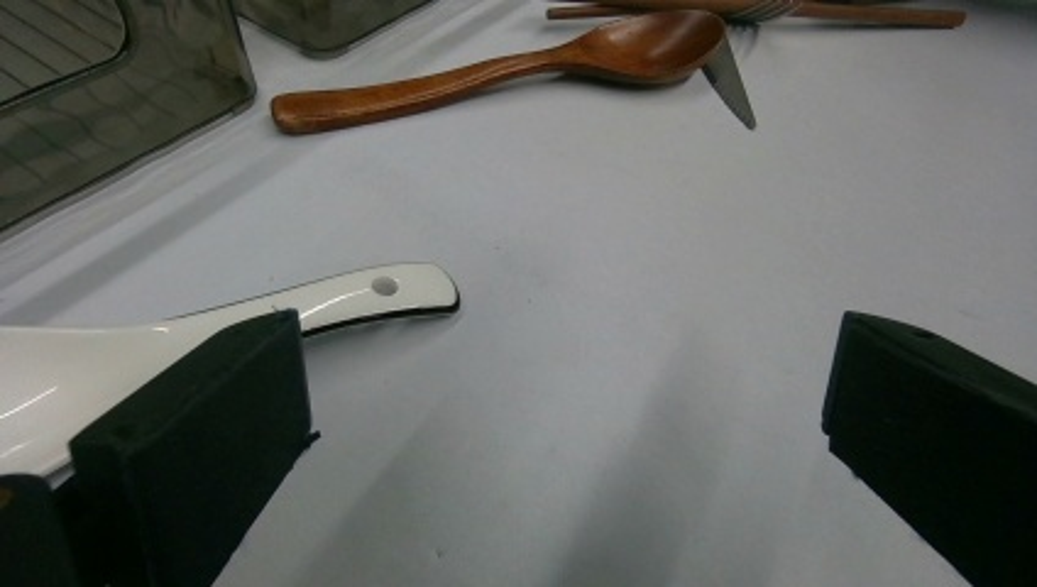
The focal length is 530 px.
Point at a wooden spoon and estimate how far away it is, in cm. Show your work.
Position in the image: (642, 50)
Edge pixels: (273, 102), (723, 39)
Size in pixels = √((723 − 273)² + (102 − 39)²) = 454 px
True size ≈ 17.5 cm
Depth = focal length × true size ÷ size in pixels = 530 × 17.5 ÷ 454 = 20.4 cm
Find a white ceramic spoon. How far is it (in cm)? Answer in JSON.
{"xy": [74, 370], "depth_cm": 11.2}
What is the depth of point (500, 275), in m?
0.153
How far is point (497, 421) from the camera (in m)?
0.127
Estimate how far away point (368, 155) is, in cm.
17.6
